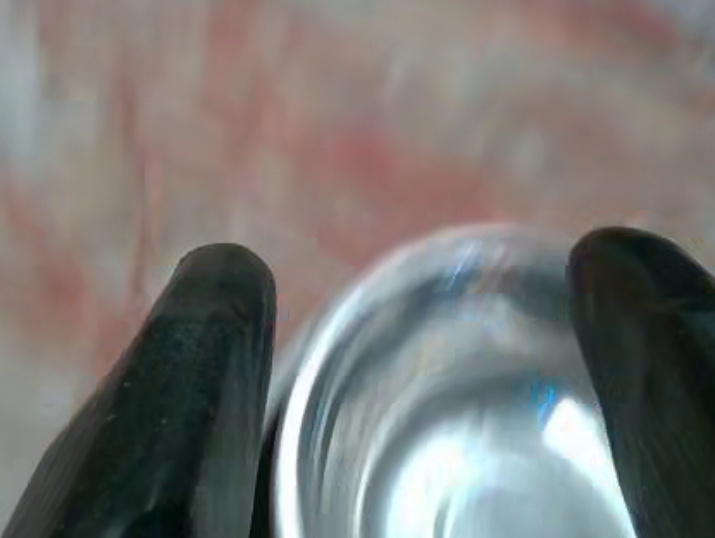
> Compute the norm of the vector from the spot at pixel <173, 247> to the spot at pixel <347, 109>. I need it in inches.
~4.3 in
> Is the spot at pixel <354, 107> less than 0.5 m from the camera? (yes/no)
yes
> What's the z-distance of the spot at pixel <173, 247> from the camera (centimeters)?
~23.5 cm
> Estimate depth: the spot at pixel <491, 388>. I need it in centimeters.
~20.6 cm
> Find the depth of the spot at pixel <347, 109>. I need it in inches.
~12.1 in
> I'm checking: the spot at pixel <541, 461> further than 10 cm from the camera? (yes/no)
yes
